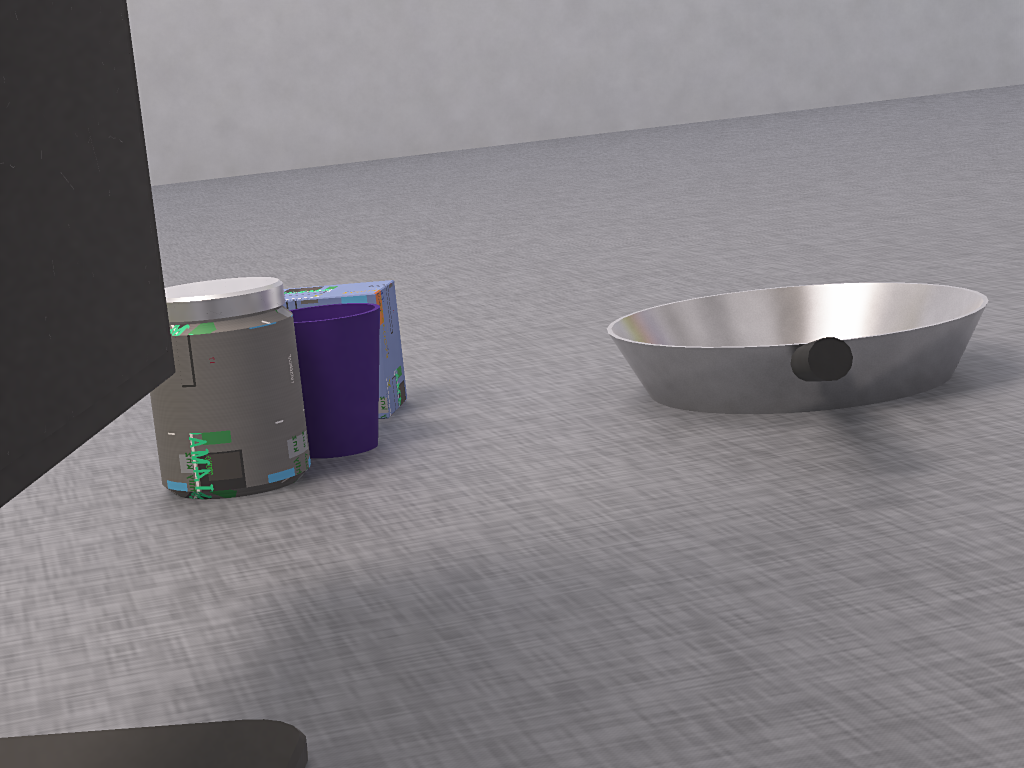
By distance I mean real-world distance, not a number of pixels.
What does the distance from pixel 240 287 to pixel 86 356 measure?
14.14 inches

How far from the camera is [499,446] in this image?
113.3 cm

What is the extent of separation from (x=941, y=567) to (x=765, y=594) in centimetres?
7.7

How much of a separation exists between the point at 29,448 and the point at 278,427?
43.0 centimetres

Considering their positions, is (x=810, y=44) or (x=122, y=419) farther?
(x=810, y=44)

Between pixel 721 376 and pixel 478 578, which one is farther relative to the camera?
pixel 721 376

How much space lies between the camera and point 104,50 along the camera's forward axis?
0.775 meters

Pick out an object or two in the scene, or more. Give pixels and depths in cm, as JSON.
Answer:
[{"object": "cup", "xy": [339, 376], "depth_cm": 113.5}, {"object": "pan", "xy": [786, 365], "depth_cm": 112.2}]

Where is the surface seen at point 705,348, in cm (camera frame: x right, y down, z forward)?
(11.3, -2.1, 113.2)

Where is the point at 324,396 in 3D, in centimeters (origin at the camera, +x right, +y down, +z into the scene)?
(-11.0, 0.7, 113.7)

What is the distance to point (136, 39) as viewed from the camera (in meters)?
4.000

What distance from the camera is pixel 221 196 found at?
138.36 inches

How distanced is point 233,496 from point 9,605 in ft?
0.642

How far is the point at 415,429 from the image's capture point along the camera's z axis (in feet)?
3.964

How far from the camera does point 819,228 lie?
2.068 m

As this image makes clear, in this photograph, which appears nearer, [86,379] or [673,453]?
[86,379]

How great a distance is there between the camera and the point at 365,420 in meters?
1.151

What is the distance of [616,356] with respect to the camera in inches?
55.10
